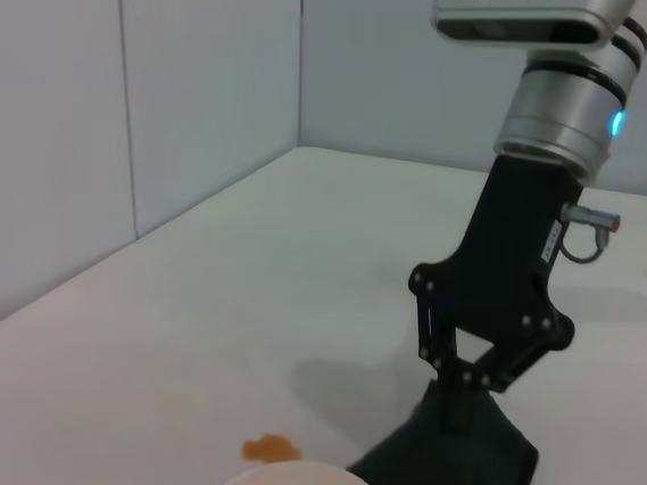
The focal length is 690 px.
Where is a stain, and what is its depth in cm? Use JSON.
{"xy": [271, 449], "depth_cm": 40.9}
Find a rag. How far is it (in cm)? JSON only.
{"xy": [455, 452], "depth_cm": 34.3}
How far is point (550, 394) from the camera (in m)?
0.477
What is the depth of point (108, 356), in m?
0.485
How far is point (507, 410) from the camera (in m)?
0.456
